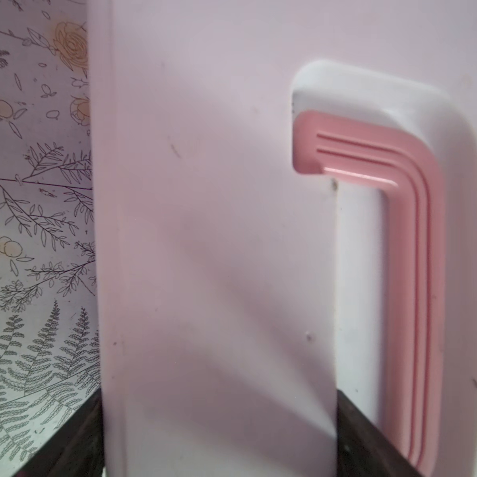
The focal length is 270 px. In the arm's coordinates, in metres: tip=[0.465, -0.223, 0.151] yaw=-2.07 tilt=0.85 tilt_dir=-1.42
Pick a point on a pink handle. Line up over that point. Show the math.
Pink handle: pixel (367, 154)
Where the gripper would land: (89, 326)
Error right in the picture: about 0.029 m
Error up in the picture: about 0.078 m
Picture right, in the arm's axes = (cos(yaw), sin(yaw)) = (cos(-2.07), sin(-2.07)) = (-0.479, -0.878)
Picture up, in the arm's axes = (-sin(yaw), cos(yaw)) = (0.878, -0.479)
Move = error right * picture right + error up * picture up = 0.029 * (-0.479, -0.878) + 0.078 * (0.878, -0.479) = (0.055, -0.063) m
Goal = tip + move = (0.465, -0.223) + (0.055, -0.063) = (0.520, -0.286) m
Distance to move = sqrt(0.055^2 + (-0.063)^2) = 0.084 m
Lined up to begin with (within 0.02 m)? 0.084 >= 0.02, so no
